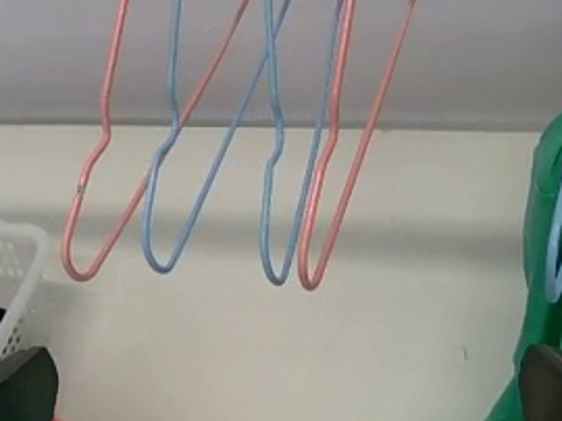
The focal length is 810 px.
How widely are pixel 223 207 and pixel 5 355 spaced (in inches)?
11.41

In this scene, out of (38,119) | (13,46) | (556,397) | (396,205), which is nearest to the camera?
(556,397)

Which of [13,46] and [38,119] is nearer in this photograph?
[13,46]

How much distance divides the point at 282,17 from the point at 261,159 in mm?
153

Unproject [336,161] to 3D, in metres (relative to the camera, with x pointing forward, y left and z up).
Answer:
(0.881, -0.059, 0.051)

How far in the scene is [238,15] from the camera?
33.89 inches

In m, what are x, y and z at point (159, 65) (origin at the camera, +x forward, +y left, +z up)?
(0.954, 0.140, 0.165)

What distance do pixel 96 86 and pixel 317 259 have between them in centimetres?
39.3

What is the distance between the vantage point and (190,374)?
27.95 inches

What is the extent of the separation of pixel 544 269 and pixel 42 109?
81.9cm

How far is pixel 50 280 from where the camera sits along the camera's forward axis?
2.715 ft

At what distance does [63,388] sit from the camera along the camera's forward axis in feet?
2.372

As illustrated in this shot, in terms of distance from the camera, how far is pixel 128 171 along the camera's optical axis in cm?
93.1

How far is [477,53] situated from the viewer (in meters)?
0.842

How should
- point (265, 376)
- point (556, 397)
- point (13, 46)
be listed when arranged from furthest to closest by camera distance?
point (13, 46) → point (265, 376) → point (556, 397)

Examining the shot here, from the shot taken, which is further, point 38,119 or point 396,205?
point 38,119

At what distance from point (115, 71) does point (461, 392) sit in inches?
22.26

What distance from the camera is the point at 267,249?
0.791 m

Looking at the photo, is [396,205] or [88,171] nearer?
[396,205]

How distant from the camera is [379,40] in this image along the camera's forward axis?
860 millimetres

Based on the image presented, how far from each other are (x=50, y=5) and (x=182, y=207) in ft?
0.917

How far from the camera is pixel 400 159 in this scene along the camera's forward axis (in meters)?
0.864

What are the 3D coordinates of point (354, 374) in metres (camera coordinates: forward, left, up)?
(0.679, -0.063, -0.139)
